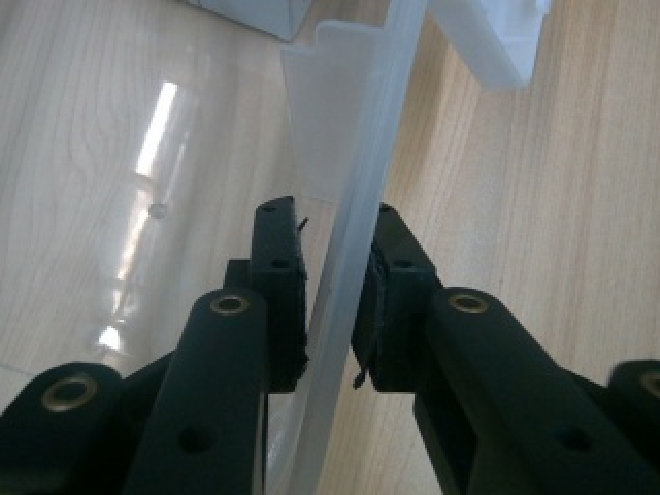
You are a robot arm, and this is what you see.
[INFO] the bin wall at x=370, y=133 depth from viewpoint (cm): 9
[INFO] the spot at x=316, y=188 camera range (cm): 17
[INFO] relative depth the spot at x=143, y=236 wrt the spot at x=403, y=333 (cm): 8
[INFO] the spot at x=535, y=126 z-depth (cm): 18
